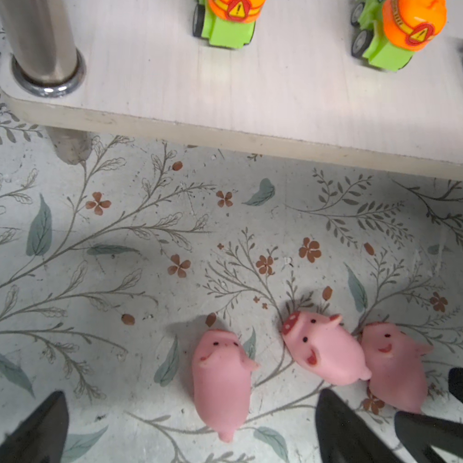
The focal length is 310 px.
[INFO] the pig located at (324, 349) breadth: 0.033 m
